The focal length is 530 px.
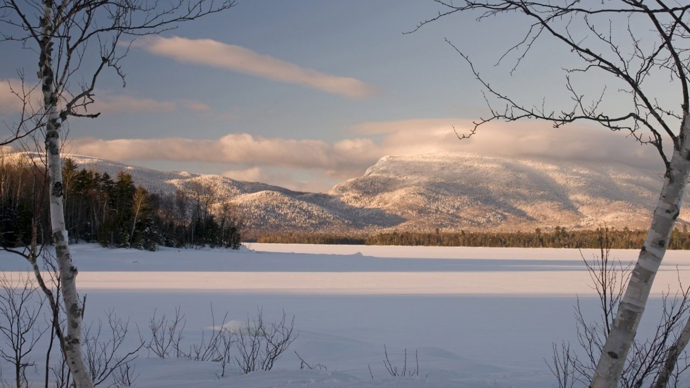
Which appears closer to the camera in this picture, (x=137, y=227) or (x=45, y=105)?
(x=45, y=105)

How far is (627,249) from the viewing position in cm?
7088

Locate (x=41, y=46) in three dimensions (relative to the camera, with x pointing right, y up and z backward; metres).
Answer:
(-1.78, 0.87, -3.11)

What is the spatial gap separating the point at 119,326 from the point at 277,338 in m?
3.15

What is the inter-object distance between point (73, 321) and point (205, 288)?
1546 cm

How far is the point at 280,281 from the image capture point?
68.4 ft

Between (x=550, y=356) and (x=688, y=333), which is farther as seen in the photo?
(x=550, y=356)

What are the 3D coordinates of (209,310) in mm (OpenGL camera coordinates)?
(-3280, -2835, -12883)

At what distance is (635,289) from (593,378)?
0.42 m

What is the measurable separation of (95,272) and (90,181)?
22076mm

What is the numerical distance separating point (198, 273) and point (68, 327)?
2232cm

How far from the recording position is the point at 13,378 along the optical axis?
19.0 feet

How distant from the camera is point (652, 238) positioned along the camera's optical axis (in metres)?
2.08

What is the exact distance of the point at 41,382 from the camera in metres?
5.72

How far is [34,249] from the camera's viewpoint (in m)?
3.14

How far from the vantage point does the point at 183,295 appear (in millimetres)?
15578

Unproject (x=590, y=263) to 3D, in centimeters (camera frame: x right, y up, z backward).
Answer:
(1645, -468, -3553)

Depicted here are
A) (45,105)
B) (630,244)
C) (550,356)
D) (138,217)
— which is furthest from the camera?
(630,244)

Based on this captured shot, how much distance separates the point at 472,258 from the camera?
4428 centimetres

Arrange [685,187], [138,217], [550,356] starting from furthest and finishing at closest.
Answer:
1. [138,217]
2. [550,356]
3. [685,187]

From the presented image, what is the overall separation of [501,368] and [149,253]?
34641mm

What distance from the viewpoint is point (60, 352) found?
295 inches
